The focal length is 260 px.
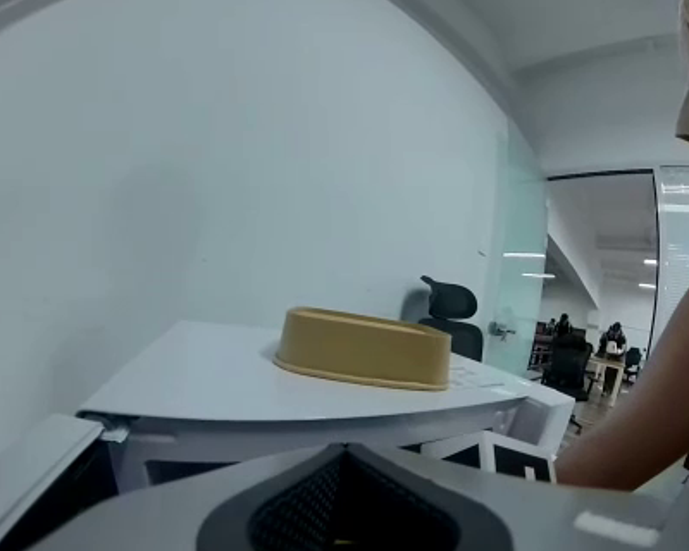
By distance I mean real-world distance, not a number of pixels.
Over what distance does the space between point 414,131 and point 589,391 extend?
3.566 meters

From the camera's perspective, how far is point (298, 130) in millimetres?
796

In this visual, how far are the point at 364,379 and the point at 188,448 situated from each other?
12.9 cm

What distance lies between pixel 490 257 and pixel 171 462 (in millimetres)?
1627

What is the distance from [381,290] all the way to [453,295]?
332mm

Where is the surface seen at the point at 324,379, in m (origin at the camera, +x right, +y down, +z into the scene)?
(-0.016, 0.079, 0.187)

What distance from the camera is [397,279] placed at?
102.0 cm

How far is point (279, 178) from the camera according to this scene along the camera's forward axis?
2.519ft

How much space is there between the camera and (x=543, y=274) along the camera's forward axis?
1.779 meters

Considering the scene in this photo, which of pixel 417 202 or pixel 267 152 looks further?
pixel 417 202

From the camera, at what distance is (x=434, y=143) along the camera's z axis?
1.139m

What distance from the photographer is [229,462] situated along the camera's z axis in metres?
0.110

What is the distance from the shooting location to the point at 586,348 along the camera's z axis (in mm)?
2275

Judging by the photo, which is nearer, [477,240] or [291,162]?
[291,162]

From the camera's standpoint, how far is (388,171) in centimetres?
99.0

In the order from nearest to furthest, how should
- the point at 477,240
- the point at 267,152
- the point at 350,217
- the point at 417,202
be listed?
the point at 267,152 < the point at 350,217 < the point at 417,202 < the point at 477,240

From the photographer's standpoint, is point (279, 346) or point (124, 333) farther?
point (124, 333)

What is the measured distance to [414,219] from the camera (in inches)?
41.99

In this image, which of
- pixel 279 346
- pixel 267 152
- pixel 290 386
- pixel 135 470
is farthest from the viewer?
pixel 267 152

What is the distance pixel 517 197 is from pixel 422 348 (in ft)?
6.057

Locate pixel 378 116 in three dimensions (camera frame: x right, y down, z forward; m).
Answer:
(0.125, -0.627, 0.963)

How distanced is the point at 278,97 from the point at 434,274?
91.9 centimetres

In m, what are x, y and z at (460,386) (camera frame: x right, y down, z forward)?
(0.111, 0.103, 0.218)
